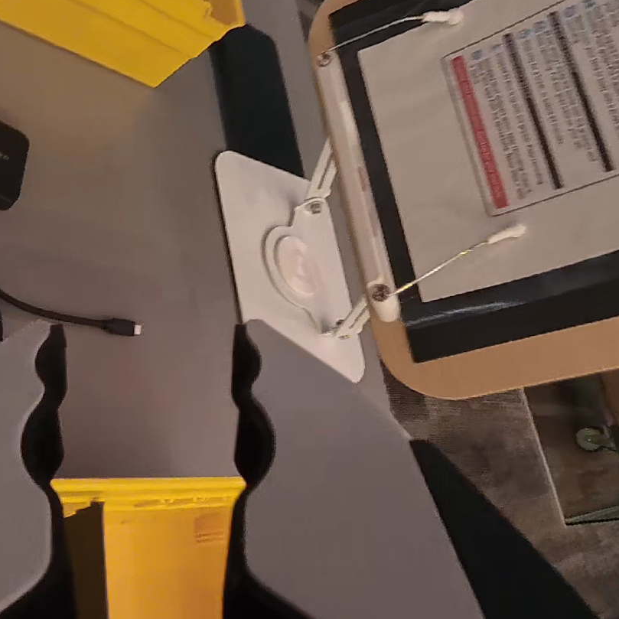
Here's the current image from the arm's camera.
Range to point column 575, row 137? Answer in a sentence. -> The camera is separated from point column 575, row 137 by 44.6 cm.
Are the camera and point column 600, row 564 less than 500 cm apart? (Y/N) -> Y
distance from camera to point column 406, row 494? Answer in a sentence. -> In this image, the depth of point column 406, row 494 is roughly 8.8 cm.
How far from the camera would you say point column 305, row 167 is? Answer in a sentence. -> The photo places point column 305, row 167 at a depth of 71.4 cm.
When you look at this photo, can you tell me which of the two, point column 10, row 409 or point column 334, row 270, is positioned farther away from the camera that took it? Answer in a sentence. -> Between point column 10, row 409 and point column 334, row 270, the one lying at greater depth is point column 334, row 270.
